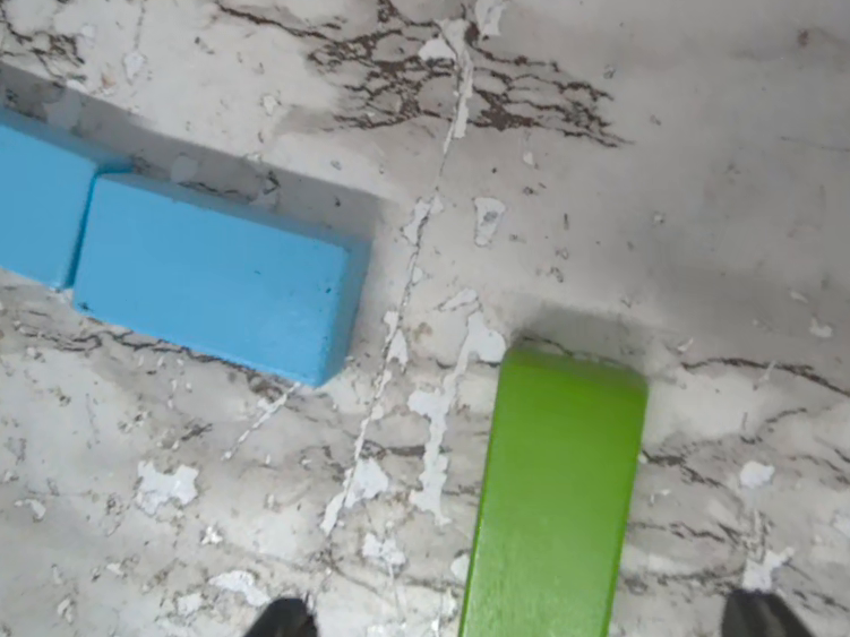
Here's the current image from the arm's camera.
How broad is the light-blue block seen at <238, 282>? Answer in cm. Spell it out.
Three centimetres
Between the light-blue block seen at <238, 282> and the green block seen at <569, 409>, what's the distance? Answer in cm. Spell it out.
Seven centimetres
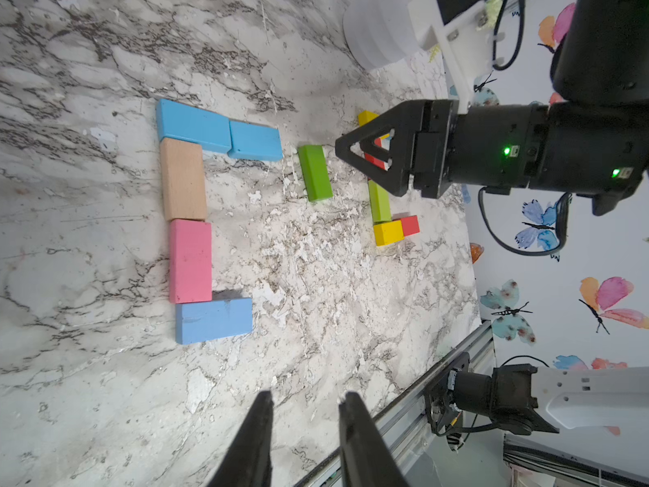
Between the blue block seen at <185, 123> and the tan block seen at <180, 153>, what's the distance? Answer in cm. Spell it out.
Three centimetres
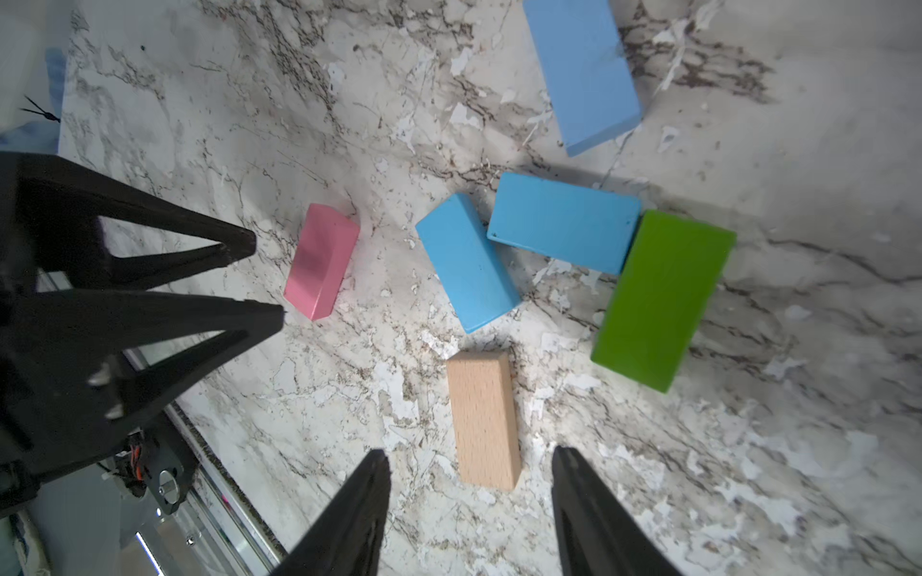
Between the light-blue block seen at <472, 272> and the green block seen at <680, 250>, what's the distance? Answer in cm. Spell it out.
Eight centimetres
